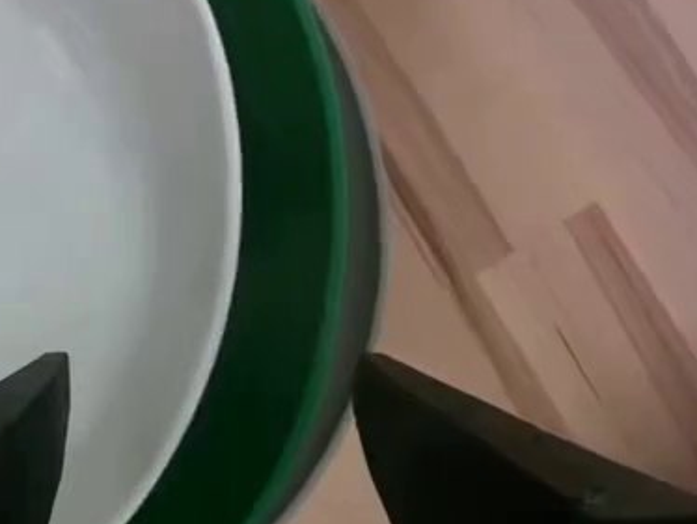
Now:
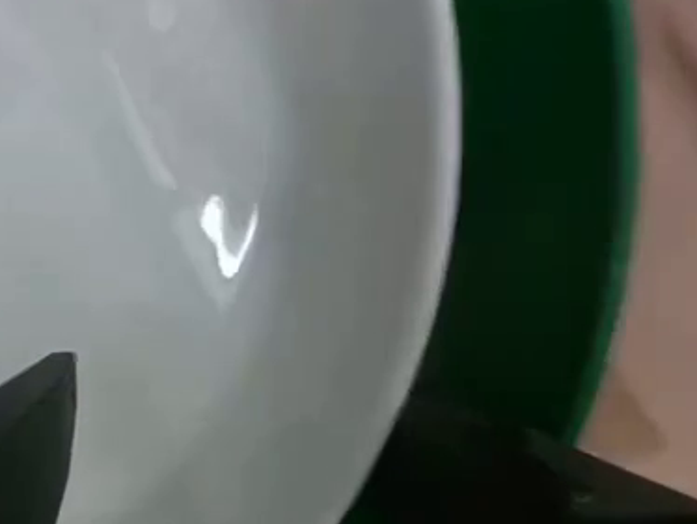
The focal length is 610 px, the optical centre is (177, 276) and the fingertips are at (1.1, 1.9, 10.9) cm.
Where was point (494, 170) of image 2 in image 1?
[260, 210]
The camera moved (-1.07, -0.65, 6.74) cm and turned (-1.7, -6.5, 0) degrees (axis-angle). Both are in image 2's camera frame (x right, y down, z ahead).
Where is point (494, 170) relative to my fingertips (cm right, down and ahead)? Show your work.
Match in image 1: (260, 210)
Lens distortion: small
Without the rotation = (260, 210) rotated by (1.7, 6.5, 0) degrees = (332, 190)
Shift in x = 332 - 494 = -162 px
Pixels from centre = 332 - 177 = 155 px
Depth = (focal length × move right - pixels from centre × move ahead) / shift = (610 × (-1.07) - 155 × 6.74) / (-162) = (-652.7 - 1044.7) / (-162) = -1697.4 / (-162) = 10.5 cm
Right of the camera = (x - centre x) × depth / focal length = (494 - 177) × 10.5 / 610 = 5.5 cm
Down from the camera = (y - centre y) × depth / focal length = (170 - 276) × 10.5 / 610 = -1.8 cm
Offset = (right, down, depth) - fingertips = (5.5, -1.8, 10.5) - (1.1, 1.9, 10.9) = (4.4, -3.7, -0.4) cm
Between the fingers? no
